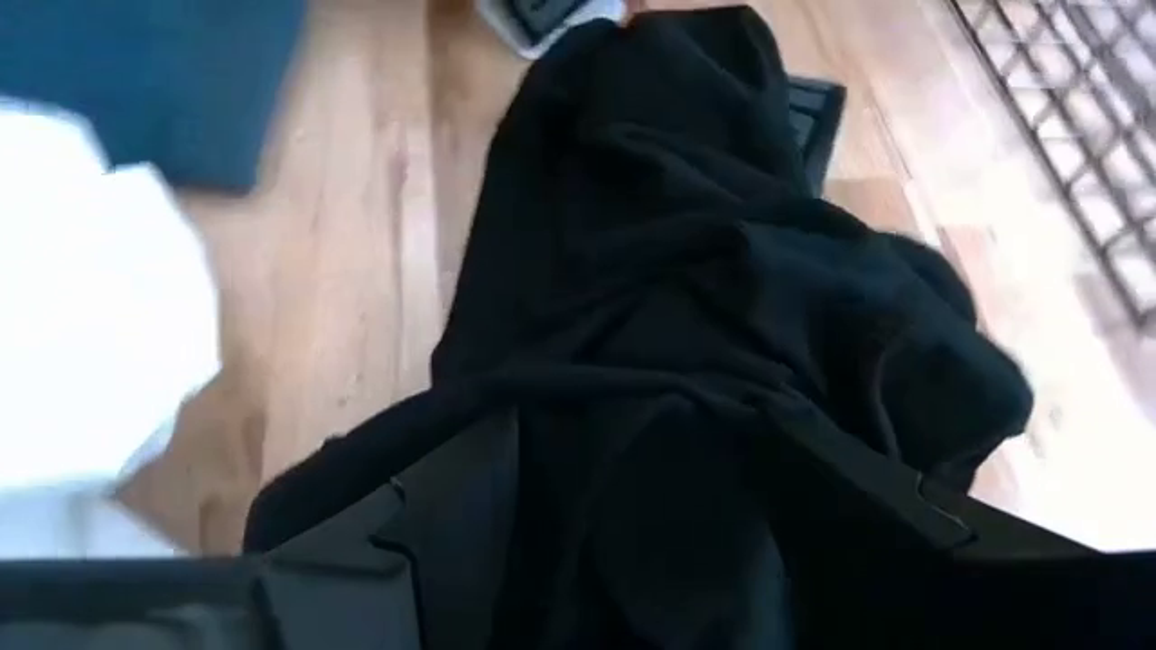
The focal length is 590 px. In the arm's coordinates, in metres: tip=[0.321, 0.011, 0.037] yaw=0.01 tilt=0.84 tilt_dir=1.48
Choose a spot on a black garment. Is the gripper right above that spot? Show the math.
Black garment: pixel (712, 358)
Spot straight below the gripper: (646, 424)
Gap right in the image ≈ 0.013 m
Gap up in the image ≈ 0.012 m
Image right, in the arm's axes = (cos(yaw), sin(yaw)) = (cos(0.01), sin(0.01)) = (1.000, 0.010)
Image up, in the arm's axes = (-sin(yaw), cos(yaw)) = (-0.010, 1.000)
Move = gap right * image right + gap up * image up = 0.013 * (1.000, 0.010) + 0.012 * (-0.010, 1.000) = (0.013, 0.012) m
New position = tip + move = (0.321, 0.011) + (0.013, 0.012) = (0.334, 0.023) m
Length of the move = sqrt(0.013^2 + 0.012^2) = 0.018 m
Lined up (within 0.02 m)? 0.018 < 0.02, so yes
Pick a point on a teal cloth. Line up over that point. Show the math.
Teal cloth: pixel (163, 65)
Spot straight below the gripper: (646, 424)
Gap right in the image ≈ -0.135 m
Gap up in the image ≈ 0.112 m
Image right, in the arm's axes = (cos(yaw), sin(yaw)) = (cos(0.01), sin(0.01)) = (1.000, 0.010)
Image up, in the arm's axes = (-sin(yaw), cos(yaw)) = (-0.010, 1.000)
Move = gap right * image right + gap up * image up = -0.135 * (1.000, 0.010) + 0.112 * (-0.010, 1.000) = (-0.136, 0.111) m
New position = tip + move = (0.321, 0.011) + (-0.136, 0.111) = (0.185, 0.122) m
Length of the move = sqrt((-0.136)^2 + 0.111^2) = 0.176 m
Lined up before the move (within 0.02 m)? 0.176 >= 0.02, so no
